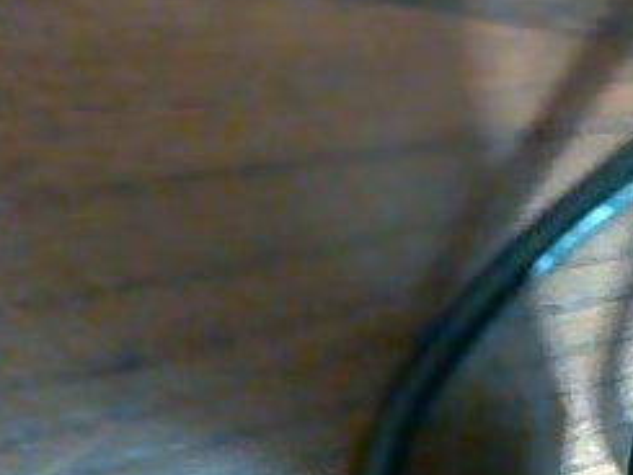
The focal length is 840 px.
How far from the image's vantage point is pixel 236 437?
79 millimetres

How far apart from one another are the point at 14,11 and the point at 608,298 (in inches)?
2.33

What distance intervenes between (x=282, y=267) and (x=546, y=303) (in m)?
0.03

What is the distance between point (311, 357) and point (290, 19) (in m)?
0.03

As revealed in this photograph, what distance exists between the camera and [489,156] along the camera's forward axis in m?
0.07

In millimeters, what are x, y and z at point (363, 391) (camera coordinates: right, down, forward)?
(5, 15, 81)

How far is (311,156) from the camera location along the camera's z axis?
0.228ft

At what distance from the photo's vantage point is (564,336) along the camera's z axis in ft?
0.28

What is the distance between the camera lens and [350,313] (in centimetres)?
7.7

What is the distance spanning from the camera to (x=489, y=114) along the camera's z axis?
7.2 cm

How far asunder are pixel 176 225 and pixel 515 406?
4.1cm

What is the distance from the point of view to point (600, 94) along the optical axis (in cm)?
7.5

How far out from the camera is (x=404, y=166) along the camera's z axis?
72mm

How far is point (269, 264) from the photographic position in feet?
0.24

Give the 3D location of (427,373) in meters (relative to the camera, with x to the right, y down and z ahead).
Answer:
(0.011, 0.013, 0.081)

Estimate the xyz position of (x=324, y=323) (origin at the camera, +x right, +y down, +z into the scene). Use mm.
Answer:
(1, 8, 77)

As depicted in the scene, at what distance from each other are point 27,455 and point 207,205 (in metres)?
0.03
